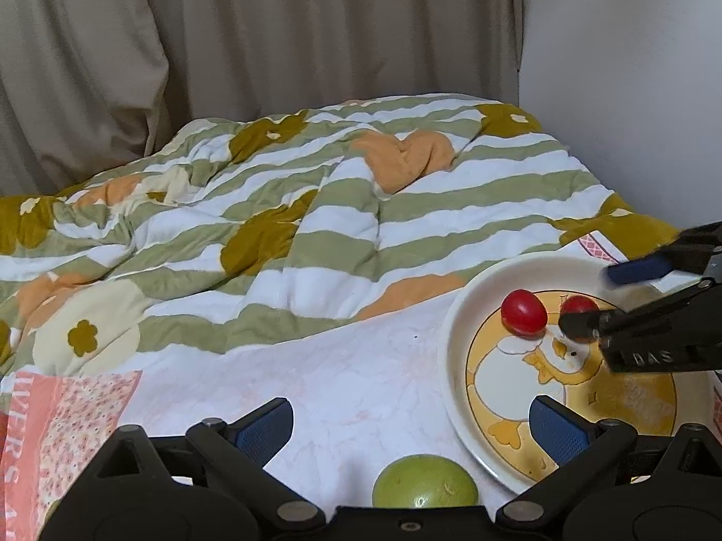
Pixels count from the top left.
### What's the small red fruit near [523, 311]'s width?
About 1.4 in.

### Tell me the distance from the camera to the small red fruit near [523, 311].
About 10.3 in.

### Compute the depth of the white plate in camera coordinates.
About 11.3 in.

